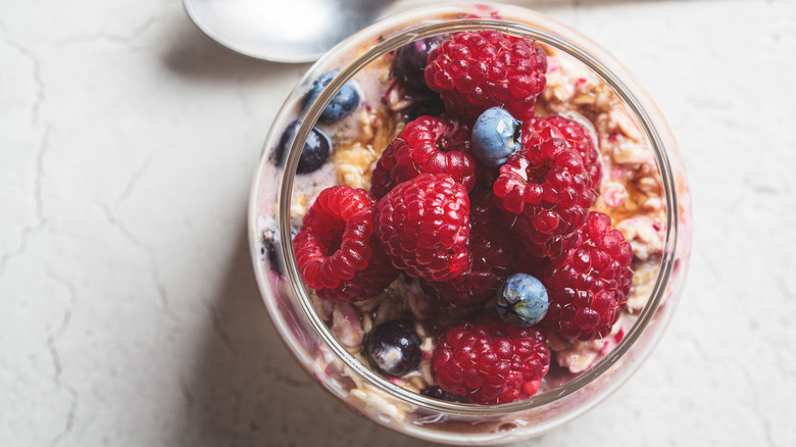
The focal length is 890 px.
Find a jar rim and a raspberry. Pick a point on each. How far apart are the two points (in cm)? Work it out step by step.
Jar rim: at (458, 27), depth ≈ 18.5 cm
Raspberry: at (590, 282), depth ≈ 17.0 cm
Gap across the image ≈ 5.7 cm
Depth gap = 18.5 - 17.0 = 1.5 cm
Total distance = √(gap across the image² + depth gap²) = √(5.7² + 1.5²) = 5.9 cm
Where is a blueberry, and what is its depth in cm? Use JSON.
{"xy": [495, 137], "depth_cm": 16.5}
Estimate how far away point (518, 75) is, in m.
0.17
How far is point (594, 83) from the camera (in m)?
0.19
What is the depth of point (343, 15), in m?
0.23
